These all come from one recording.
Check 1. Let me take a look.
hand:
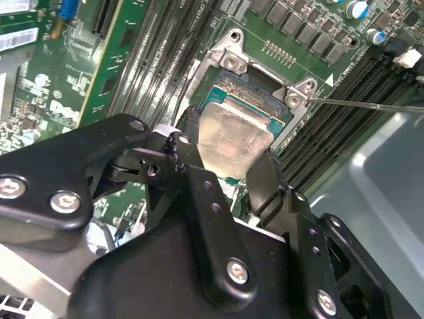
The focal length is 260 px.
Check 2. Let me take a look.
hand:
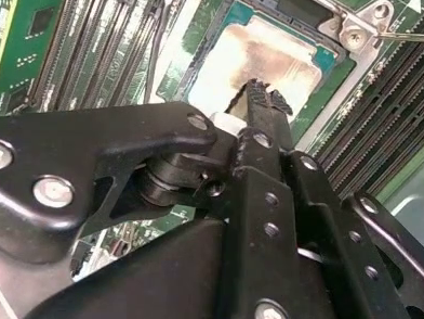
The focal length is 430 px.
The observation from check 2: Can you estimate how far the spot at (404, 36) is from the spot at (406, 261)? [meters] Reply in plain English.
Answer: The straight-line distance between the spot at (406, 261) and the spot at (404, 36) is 0.079 metres.
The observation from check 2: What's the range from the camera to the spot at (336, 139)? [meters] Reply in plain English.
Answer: The spot at (336, 139) appears at a camera distance of 0.186 metres.
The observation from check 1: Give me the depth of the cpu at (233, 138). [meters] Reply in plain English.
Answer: Seen from the camera, the cpu at (233, 138) lies at a depth of 0.145 metres.
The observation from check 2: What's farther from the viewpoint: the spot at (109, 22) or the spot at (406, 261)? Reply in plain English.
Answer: Comparing the spot at (406, 261) and the spot at (109, 22), the more distant object is the spot at (109, 22).
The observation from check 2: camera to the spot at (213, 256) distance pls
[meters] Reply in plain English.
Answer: Relative to the camera, the spot at (213, 256) sits at a depth of 0.078 metres.
